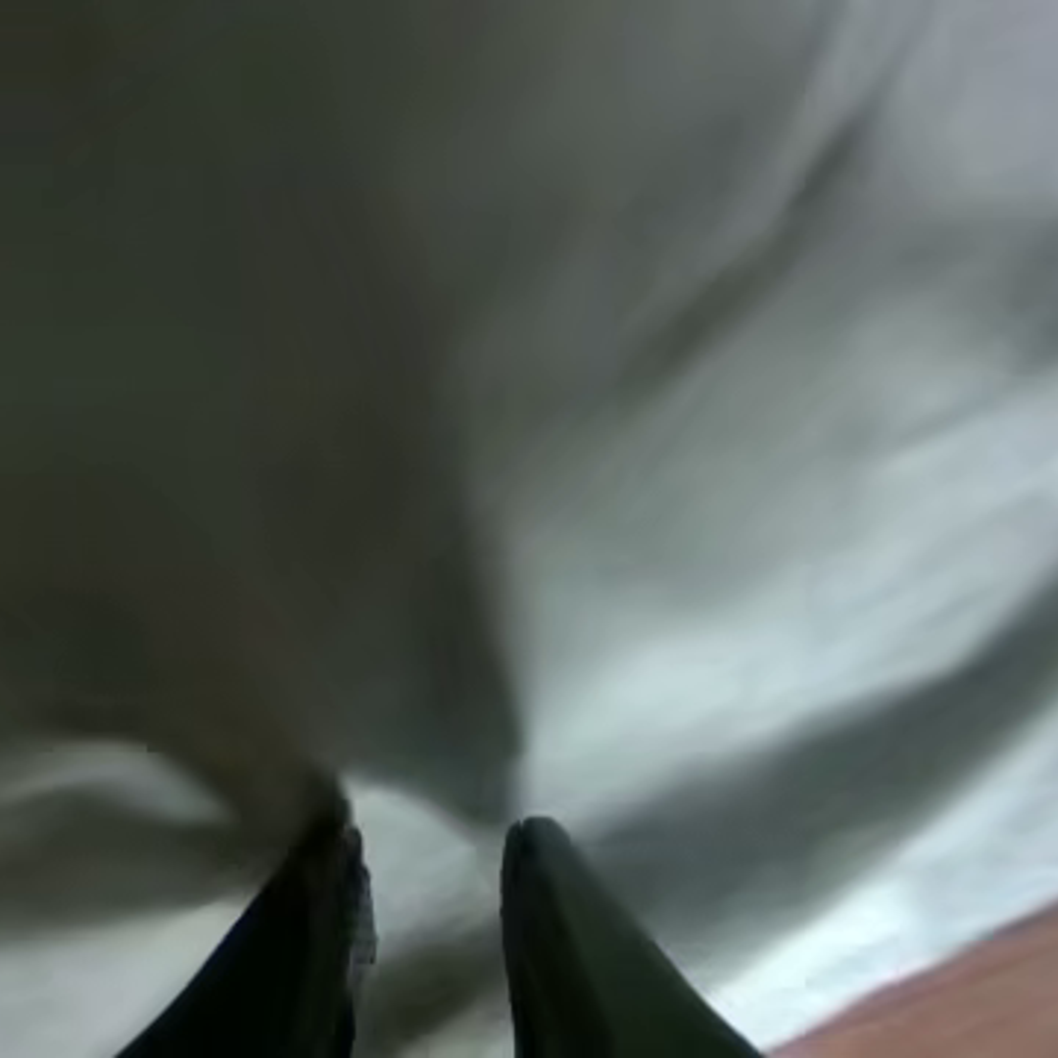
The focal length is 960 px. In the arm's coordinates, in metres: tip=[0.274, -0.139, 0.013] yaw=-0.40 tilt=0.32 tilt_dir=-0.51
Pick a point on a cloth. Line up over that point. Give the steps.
Cloth: at (724, 442)
Where the gripper would land: (367, 728)
Offset right in the image ≈ 0.042 m
Offset up in the image ≈ 0.033 m
Image right, in the arm's axes = (cos(yaw), sin(yaw)) = (cos(-0.40), sin(-0.40)) = (0.921, -0.389)
Image up, in the arm's axes = (-sin(yaw), cos(yaw)) = (0.389, 0.921)
Move = offset right · image right + offset up · image up = 0.042 · (0.921, -0.389) + 0.033 · (0.389, 0.921) = (0.052, 0.014) m
New position = tip + move = (0.274, -0.139) + (0.052, 0.014) = (0.326, -0.125) m
Distance to move = √(0.052² + 0.014²) = 0.054 m
Lined up before the move (within 0.02 m)? 0.054 ≥ 0.02, so no
